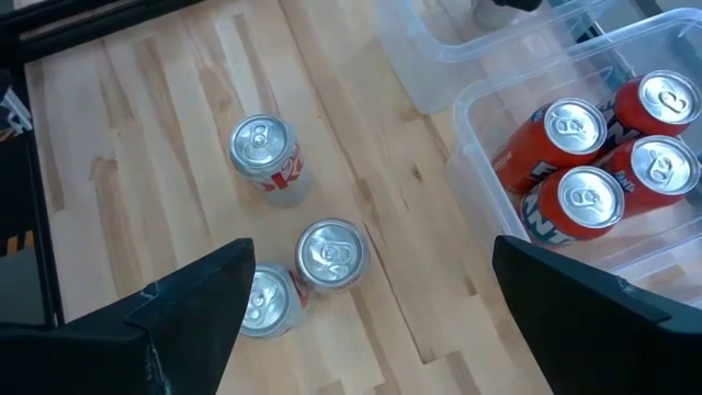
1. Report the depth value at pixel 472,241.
413 millimeters
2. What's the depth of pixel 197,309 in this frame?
74 millimeters
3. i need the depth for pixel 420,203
427 millimeters
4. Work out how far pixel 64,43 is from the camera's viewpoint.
499 millimeters
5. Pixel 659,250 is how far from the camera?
401 millimeters
